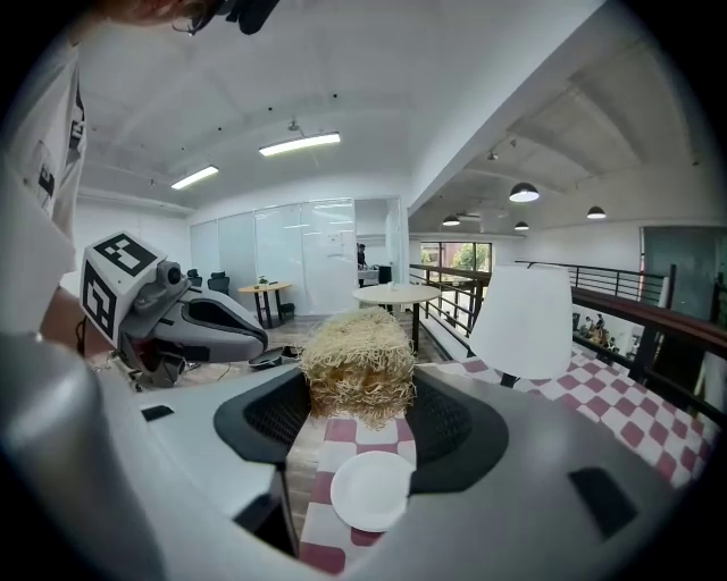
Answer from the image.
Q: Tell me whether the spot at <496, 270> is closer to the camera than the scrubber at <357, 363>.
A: no
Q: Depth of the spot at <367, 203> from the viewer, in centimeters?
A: It's roughly 332.8 cm from the lens.
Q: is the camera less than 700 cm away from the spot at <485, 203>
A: yes
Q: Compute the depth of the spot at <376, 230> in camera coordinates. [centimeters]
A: 381.0 cm, roughly.
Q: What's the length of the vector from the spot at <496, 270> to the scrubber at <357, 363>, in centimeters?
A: It's about 33.4 cm.
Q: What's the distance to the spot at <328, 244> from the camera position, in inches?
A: The camera is 134.3 in from the spot at <328, 244>.
